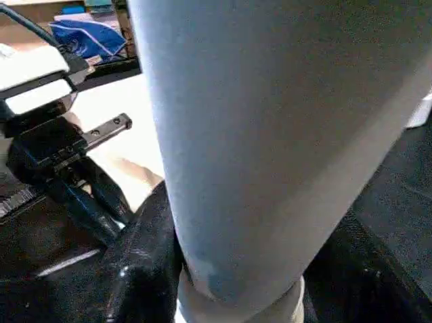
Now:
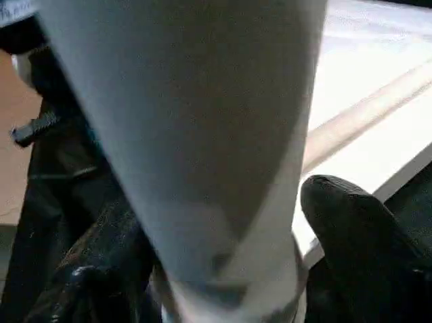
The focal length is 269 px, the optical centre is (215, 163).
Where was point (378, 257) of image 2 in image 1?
on the gripper
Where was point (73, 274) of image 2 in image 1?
on the gripper
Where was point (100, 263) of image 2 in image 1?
on the gripper
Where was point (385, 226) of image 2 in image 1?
on the gripper
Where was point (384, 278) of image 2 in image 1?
on the gripper
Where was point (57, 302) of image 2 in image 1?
on the gripper
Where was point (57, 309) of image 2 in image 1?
on the gripper
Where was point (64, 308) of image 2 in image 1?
on the gripper
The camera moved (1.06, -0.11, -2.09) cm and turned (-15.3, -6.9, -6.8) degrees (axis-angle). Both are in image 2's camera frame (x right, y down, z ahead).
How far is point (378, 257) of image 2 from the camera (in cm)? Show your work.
Match in image 1: it moves with the camera, so can't triangulate
Depth by eye: about 6.5 cm
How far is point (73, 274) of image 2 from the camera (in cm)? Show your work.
Match in image 1: it moves with the camera, so can't triangulate
Depth by eye: about 5.8 cm
